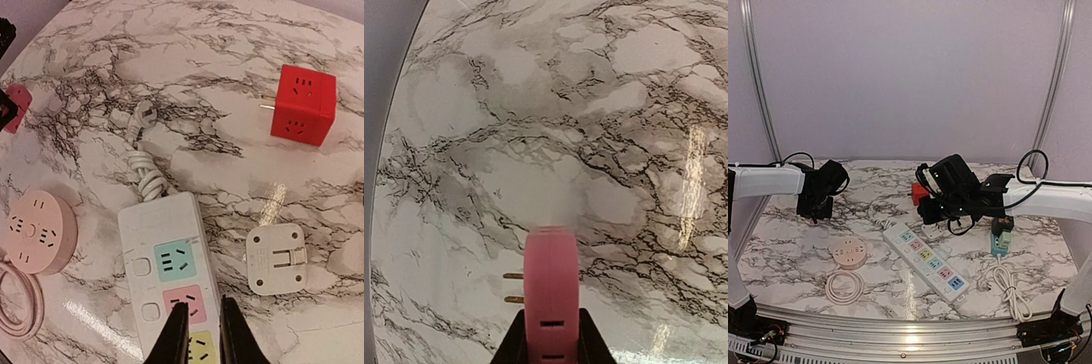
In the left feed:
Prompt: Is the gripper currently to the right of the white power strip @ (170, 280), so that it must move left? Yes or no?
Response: Yes.

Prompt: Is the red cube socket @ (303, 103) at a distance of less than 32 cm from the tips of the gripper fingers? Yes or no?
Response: Yes.

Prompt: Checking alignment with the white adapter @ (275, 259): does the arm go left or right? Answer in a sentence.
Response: The lateral correction needed for the white adapter @ (275, 259) is to the right.

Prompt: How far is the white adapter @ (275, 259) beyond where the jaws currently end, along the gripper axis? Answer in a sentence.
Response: Moving straight along its axis, the tool tip reaches the level of the white adapter @ (275, 259) after 4.2 in.

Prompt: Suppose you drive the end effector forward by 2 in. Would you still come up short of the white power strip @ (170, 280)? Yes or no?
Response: Yes.

